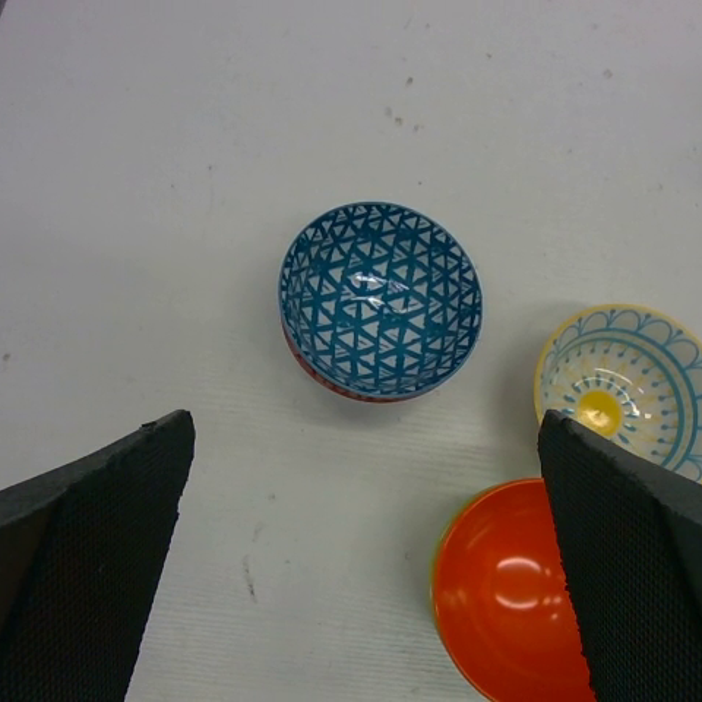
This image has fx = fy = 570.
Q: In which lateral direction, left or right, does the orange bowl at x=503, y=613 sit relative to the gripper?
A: Right.
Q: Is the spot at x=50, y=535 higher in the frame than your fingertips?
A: No.
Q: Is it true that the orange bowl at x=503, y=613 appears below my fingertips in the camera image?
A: Yes.
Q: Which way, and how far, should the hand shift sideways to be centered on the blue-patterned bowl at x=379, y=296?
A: Right by 0.2 centimeters.
